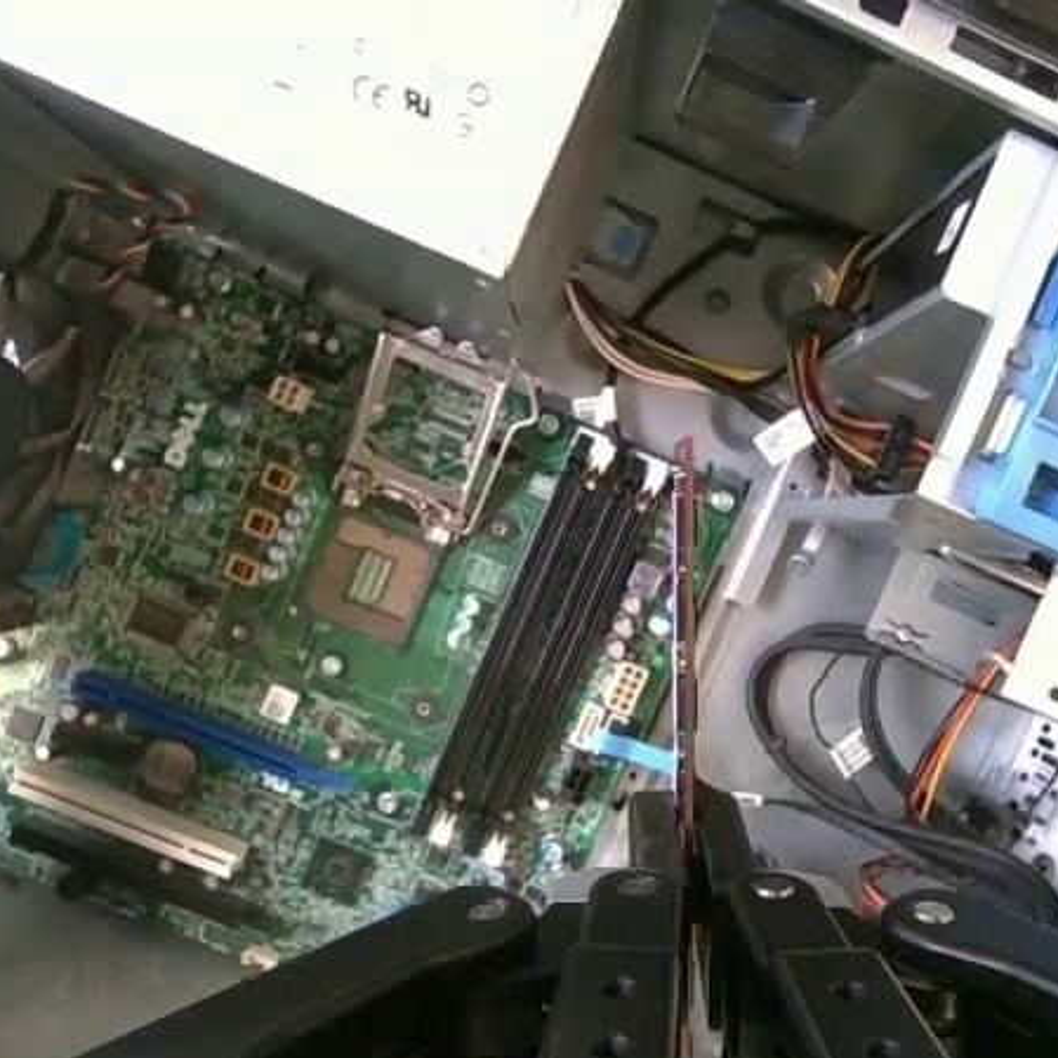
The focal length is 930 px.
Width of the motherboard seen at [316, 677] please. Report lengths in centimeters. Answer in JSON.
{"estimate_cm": 21.4}
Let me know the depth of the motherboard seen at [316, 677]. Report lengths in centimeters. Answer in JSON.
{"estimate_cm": 35.3}
